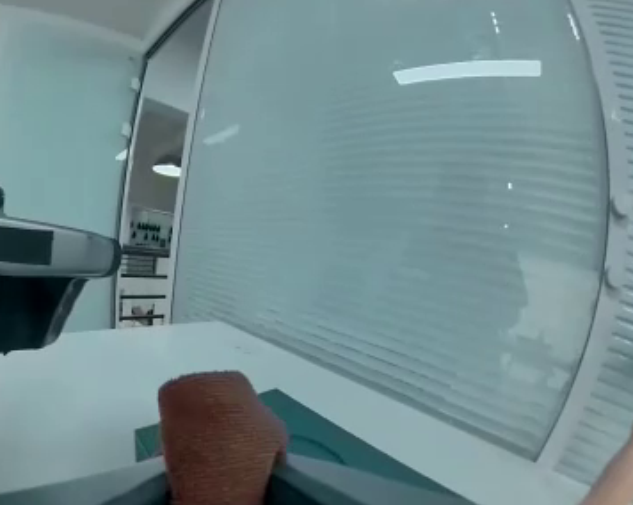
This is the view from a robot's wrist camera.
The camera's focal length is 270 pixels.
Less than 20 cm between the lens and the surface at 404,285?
Nope
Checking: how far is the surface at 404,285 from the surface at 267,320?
Approx. 33.4 cm
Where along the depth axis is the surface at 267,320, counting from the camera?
Approx. 64.1 cm
